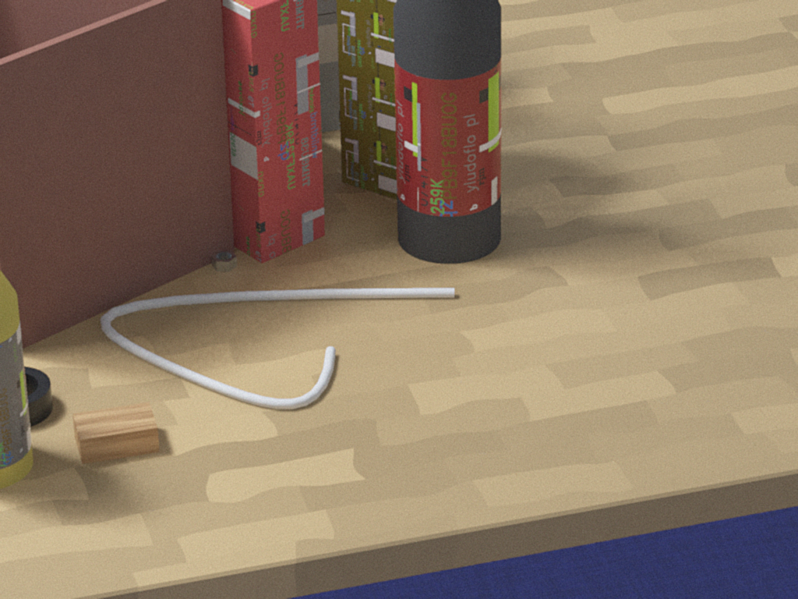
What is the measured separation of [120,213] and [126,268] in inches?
1.81

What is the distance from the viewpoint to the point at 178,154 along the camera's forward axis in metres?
2.109

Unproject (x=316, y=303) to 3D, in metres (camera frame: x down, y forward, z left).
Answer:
(0.002, 2.126, 0.058)

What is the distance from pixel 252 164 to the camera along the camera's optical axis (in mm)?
2133

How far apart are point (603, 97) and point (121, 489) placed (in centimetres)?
62.9

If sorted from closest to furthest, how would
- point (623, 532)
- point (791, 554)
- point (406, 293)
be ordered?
1. point (623, 532)
2. point (406, 293)
3. point (791, 554)

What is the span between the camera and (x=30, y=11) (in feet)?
7.439

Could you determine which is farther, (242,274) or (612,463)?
(242,274)

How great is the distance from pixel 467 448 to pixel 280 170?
0.290 metres

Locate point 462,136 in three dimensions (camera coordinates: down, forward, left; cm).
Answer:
(-11.5, 211.4, -4.5)

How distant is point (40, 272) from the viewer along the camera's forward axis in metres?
2.064

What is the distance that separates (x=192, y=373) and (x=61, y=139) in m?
0.182

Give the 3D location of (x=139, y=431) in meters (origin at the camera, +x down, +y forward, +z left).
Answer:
(0.086, 1.959, 0.169)

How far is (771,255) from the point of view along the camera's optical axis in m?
2.171

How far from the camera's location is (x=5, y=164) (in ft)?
6.576

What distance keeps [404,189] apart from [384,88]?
91 millimetres

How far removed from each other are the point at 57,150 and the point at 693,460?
477 millimetres

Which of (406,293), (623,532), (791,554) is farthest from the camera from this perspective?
(791,554)

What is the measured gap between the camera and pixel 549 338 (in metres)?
2.082

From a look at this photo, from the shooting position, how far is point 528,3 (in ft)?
8.289

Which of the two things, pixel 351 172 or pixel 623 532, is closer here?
pixel 623 532

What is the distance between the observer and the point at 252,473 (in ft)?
6.392
